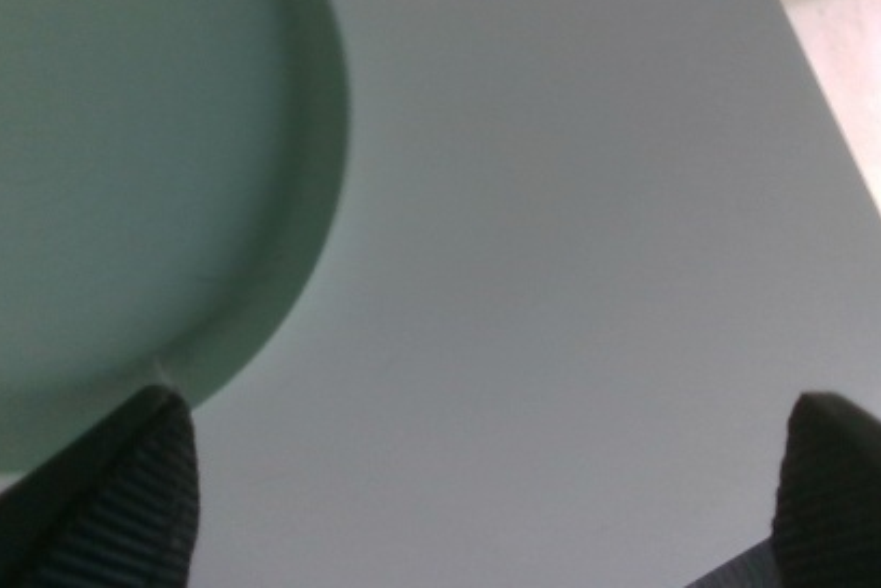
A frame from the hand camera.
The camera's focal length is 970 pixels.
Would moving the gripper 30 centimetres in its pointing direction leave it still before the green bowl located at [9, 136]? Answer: no
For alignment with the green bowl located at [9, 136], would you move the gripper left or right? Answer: left
